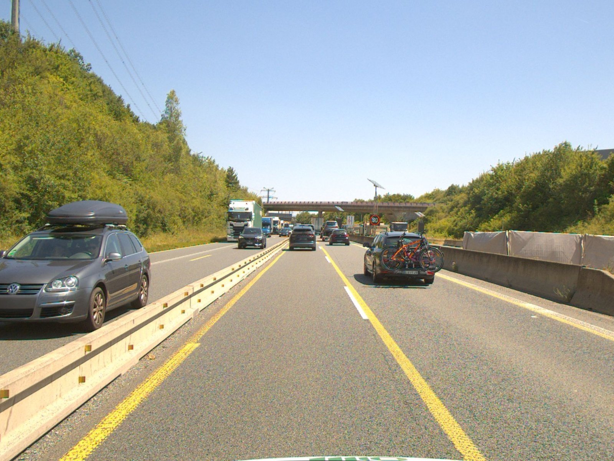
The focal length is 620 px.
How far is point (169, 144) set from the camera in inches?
3161

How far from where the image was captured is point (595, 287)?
41.7 feet

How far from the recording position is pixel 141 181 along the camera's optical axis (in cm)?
5162

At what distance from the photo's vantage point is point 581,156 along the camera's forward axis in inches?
2906

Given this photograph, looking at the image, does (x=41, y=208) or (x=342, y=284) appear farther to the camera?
(x=41, y=208)

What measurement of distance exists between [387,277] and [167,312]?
9294 millimetres

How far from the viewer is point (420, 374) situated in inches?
258

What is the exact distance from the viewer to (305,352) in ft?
25.5

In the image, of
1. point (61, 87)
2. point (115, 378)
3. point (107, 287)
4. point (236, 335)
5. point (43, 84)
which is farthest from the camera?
point (61, 87)

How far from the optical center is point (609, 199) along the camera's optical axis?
67981 mm

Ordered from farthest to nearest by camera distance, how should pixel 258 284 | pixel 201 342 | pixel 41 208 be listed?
pixel 41 208, pixel 258 284, pixel 201 342

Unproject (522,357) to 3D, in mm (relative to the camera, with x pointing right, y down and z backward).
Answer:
(2624, 1477, -7482)

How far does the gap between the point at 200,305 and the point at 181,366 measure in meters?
4.38

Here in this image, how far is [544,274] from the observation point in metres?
15.4

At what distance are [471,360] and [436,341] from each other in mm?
1204

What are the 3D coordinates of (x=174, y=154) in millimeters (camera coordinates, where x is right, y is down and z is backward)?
(-16964, -9235, -79814)

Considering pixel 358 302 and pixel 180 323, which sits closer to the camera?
pixel 180 323

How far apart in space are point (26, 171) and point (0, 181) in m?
2.20

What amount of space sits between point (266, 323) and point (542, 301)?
6749mm

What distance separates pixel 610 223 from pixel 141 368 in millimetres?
63175

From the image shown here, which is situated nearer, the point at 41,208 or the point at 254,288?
the point at 254,288

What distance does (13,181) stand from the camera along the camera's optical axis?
27697 mm

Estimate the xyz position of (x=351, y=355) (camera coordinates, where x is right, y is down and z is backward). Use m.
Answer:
(0.54, 1.44, -7.53)
